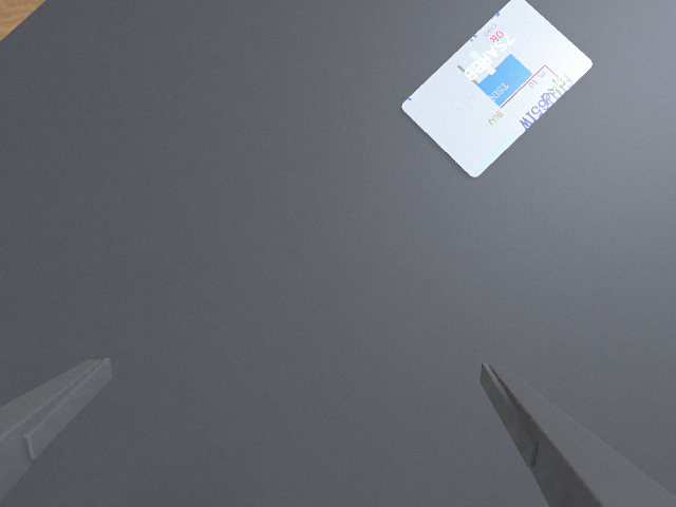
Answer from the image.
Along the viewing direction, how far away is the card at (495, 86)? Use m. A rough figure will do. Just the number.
0.21
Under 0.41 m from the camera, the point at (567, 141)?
yes
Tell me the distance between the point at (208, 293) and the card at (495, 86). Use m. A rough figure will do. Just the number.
0.18
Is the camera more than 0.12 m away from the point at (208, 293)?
yes
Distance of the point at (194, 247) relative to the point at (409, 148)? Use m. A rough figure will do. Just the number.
0.12
